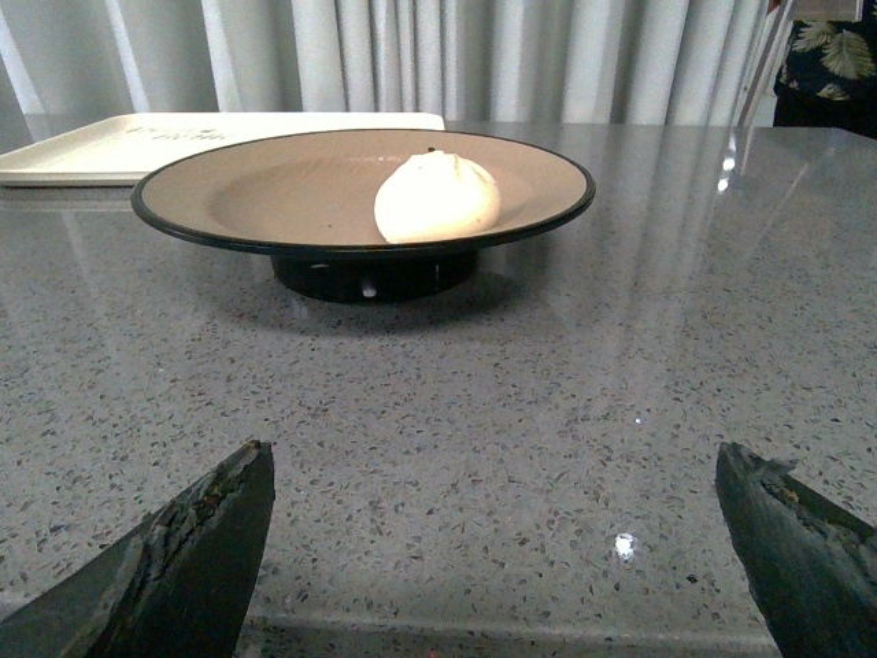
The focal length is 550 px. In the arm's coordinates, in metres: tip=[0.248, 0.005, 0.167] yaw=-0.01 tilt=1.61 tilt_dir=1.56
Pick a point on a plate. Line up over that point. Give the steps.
Plate: at (291, 198)
Going straight down, the gripper lands at: (479, 625)
Offset right in the image ≈ -0.094 m
Offset up in the image ≈ 0.241 m
Image right, in the arm's axes = (cos(yaw), sin(yaw)) = (cos(-0.01), sin(-0.01)) = (1.000, -0.010)
Image up, in the arm's axes = (-sin(yaw), cos(yaw)) = (0.010, 1.000)
Move = offset right × image right + offset up × image up = -0.094 × (1.000, -0.010) + 0.241 × (0.010, 1.000) = (-0.092, 0.242) m
New position = tip + move = (0.248, 0.005) + (-0.092, 0.242) = (0.156, 0.247) m
Distance to move = √((-0.092)² + 0.242²) = 0.259 m
Lined up already (within 0.02 m)? 0.259 ≥ 0.02, so no
